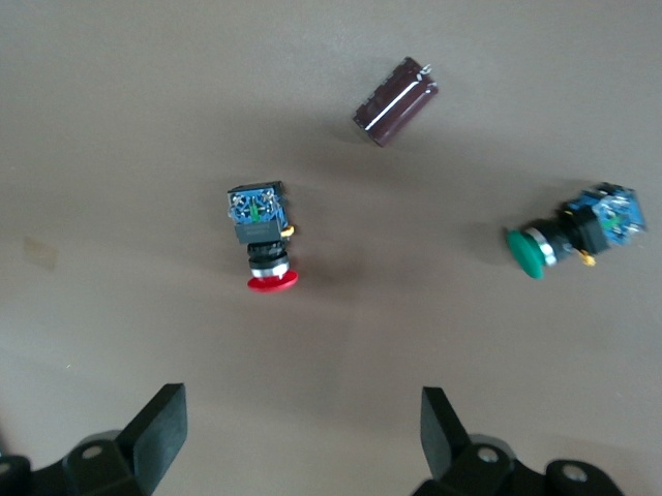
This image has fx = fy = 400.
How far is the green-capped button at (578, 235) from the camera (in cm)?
27.2
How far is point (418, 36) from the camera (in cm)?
25.6
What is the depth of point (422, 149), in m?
0.281
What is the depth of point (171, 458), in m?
0.137
